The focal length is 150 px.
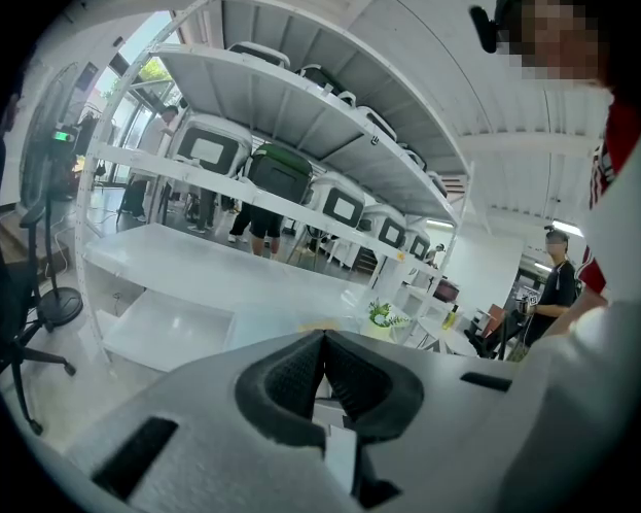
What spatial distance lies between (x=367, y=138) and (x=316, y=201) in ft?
1.22

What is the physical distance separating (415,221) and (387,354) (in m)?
1.60

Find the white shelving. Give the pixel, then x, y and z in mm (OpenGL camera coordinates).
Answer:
(303, 126), at (-92, 667, -650)

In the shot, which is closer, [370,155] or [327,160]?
[370,155]

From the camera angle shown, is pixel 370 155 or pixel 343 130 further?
pixel 370 155

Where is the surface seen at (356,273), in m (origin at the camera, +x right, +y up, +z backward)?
(0.917, -0.436, -3.882)

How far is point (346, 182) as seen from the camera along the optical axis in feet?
2.39

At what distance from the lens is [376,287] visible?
1.62 meters

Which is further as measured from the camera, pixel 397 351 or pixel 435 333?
pixel 435 333

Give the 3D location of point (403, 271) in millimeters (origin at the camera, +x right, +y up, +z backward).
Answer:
(915, -168, -1580)

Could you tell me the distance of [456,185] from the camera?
3.06 meters

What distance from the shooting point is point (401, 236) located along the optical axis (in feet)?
3.21

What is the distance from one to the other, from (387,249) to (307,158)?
84.4 centimetres

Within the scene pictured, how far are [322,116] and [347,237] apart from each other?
53.4 centimetres

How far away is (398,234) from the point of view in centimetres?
95.3

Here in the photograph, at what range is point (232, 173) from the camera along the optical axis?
20.70 inches

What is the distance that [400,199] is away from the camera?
3.703 feet

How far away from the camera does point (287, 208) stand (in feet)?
1.56
